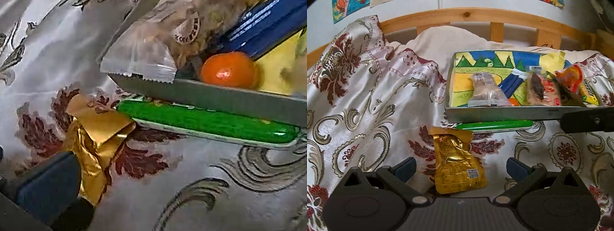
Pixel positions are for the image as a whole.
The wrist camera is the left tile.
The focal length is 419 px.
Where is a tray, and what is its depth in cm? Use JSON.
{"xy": [294, 110], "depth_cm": 21.0}
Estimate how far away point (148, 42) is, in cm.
24.1
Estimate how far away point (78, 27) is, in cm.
34.5
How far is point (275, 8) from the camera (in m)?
0.288
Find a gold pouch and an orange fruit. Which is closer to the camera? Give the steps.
Gold pouch: pixel (99, 149), depth ≈ 27.7 cm
Orange fruit: pixel (230, 71), depth ≈ 24.2 cm
Compare the depths: 24.2 < 27.7
Closer: orange fruit
